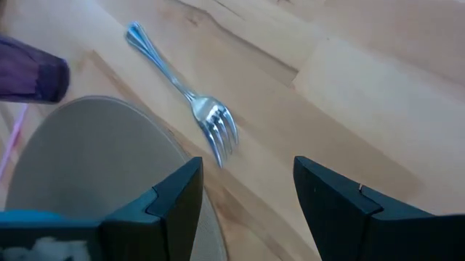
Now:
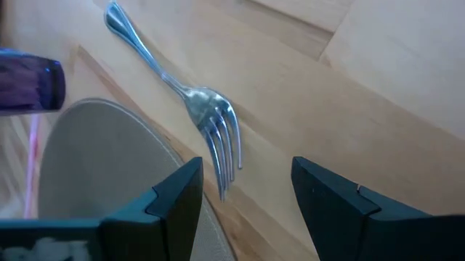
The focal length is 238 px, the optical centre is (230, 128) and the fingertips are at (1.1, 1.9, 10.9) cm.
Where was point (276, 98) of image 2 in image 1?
[260, 108]
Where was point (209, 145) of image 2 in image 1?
[208, 138]
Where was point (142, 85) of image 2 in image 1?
[152, 88]
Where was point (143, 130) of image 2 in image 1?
[148, 124]
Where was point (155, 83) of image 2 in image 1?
[164, 87]
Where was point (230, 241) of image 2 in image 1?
[215, 209]
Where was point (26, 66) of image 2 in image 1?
[32, 58]
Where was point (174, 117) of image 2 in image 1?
[178, 115]
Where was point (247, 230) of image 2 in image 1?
[230, 201]
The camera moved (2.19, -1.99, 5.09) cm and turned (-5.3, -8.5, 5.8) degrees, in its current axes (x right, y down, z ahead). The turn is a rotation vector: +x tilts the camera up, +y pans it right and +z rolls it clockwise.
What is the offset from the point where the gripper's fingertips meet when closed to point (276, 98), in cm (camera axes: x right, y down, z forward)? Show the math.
Same point in image 1: (260, 108)
Lens distortion: small
Corrected for the turn = (260, 108) rotated by (5.3, 8.5, -5.8) degrees = (294, 80)
Disparity in x = 294 - 276 = 18 px
Pixels from centre = 294 - 230 = 64 px
Depth = (focal length · move right - pixels from centre · move ahead) / disparity = (238 · 2.19 - 64 · 5.09) / 18 = (521.22 - 325.76) / 18 = 195.46 / 18 = 10.9 cm
Right of the camera = (x - centre x) · depth / focal length = (276 - 230) · 10.9 / 238 = 2.1 cm
Down from the camera = (y - centre y) · depth / focal length = (98 - 128) · 10.9 / 238 = -1.4 cm
Offset = (right, down, depth) - fingertips = (2.1, -1.4, 10.9) - (1.1, 1.9, 10.9) = (1.0, -3.3, 0.0) cm
If I closed now, would that point be between the fingertips? no
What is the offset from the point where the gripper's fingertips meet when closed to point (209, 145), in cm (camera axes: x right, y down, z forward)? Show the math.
Same point in image 1: (208, 138)
Lens distortion: small
Corrected for the turn = (208, 138) rotated by (5.3, 8.5, -5.8) degrees = (243, 116)
Disparity in x = 243 - 209 = 34 px
Pixels from centre = 243 - 230 = 13 px
Depth = (focal length · move right - pixels from centre · move ahead) / disparity = (238 · 2.19 - 13 · 5.09) / 34 = (521.22 - 66.17) / 34 = 455.05 / 34 = 13.4 cm
Right of the camera = (x - centre x) · depth / focal length = (209 - 230) · 13.4 / 238 = -1.2 cm
Down from the camera = (y - centre y) · depth / focal length = (145 - 128) · 13.4 / 238 = 1.0 cm
Offset = (right, down, depth) - fingertips = (-1.2, 1.0, 13.4) - (1.1, 1.9, 10.9) = (-2.3, -0.9, 2.5) cm
If I closed now, would that point be between the fingertips? no
